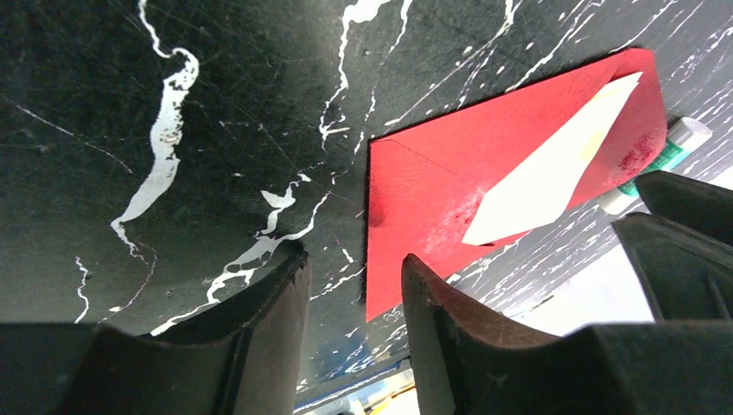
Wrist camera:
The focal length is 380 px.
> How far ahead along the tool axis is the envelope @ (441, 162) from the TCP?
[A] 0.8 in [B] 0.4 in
A
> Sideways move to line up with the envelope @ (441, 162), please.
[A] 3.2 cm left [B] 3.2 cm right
B
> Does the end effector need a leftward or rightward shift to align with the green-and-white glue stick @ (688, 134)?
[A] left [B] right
B
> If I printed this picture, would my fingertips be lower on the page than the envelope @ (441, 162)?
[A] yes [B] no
A
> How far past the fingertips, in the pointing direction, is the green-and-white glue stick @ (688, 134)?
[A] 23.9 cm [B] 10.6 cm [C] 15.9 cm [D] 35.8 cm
B
